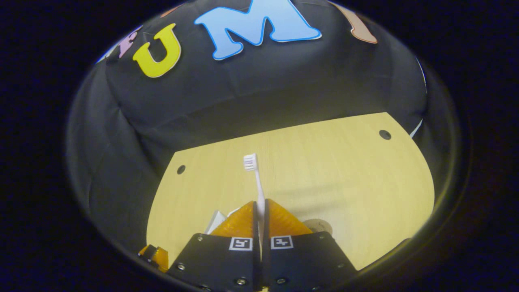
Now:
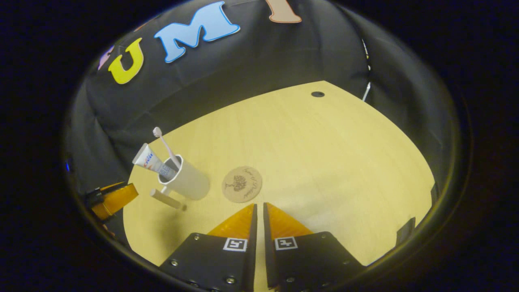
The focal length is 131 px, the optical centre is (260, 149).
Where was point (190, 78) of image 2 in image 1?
[249, 86]
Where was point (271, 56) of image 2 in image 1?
[348, 77]
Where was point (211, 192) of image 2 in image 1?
hidden
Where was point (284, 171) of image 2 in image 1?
[351, 227]
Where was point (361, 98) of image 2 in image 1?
[410, 134]
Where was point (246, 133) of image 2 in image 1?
[318, 175]
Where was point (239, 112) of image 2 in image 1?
[306, 139]
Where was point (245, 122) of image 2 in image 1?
[315, 158]
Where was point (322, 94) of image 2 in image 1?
[388, 132]
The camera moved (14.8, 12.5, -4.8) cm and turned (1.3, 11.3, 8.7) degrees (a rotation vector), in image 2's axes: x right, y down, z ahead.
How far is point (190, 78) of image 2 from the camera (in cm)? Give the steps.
Same point in image 1: (249, 86)
Lens distortion: too large to triangulate
Depth by eye ≈ 41.7 cm
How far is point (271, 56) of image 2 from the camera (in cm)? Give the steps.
Same point in image 1: (348, 77)
Lens distortion: too large to triangulate
Depth by eye ≈ 41.2 cm
